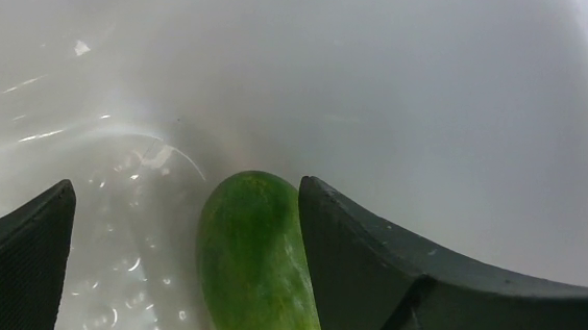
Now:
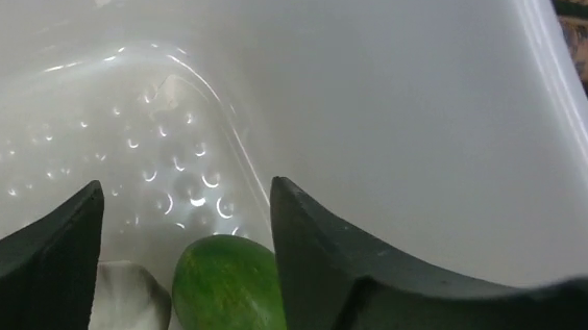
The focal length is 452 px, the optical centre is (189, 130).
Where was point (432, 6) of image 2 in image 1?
[524, 136]
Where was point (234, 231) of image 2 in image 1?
hidden
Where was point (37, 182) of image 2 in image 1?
out of view
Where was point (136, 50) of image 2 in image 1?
[119, 112]
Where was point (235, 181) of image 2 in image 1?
hidden
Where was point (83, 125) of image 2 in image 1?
hidden
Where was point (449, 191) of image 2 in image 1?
hidden
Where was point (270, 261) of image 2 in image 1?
moved
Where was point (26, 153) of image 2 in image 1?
out of view
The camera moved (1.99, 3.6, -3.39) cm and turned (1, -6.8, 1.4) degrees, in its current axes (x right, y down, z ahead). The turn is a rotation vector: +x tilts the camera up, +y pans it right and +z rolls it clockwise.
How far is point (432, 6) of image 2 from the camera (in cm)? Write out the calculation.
Match in image 1: (524, 136)
Lens distortion: small
With the camera's turn undone = (524, 136) rotated by (-1, 6.8, -1.4) degrees = (616, 135)
Shift in x = 616 - 432 = 184 px
Pixels from centre = 616 - 189 = 427 px
Depth = (focal length * move right - pixels from centre * move ahead) / shift = (452 * 1.99 - 427 * (-3.39)) / 184 = (899.48 - (-1447.53)) / 184 = 2347.01 / 184 = 12.8 cm
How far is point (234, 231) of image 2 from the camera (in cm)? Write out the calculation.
Match in image 1: hidden, so can't triangulate
Depth by eye ~ 23.4 cm
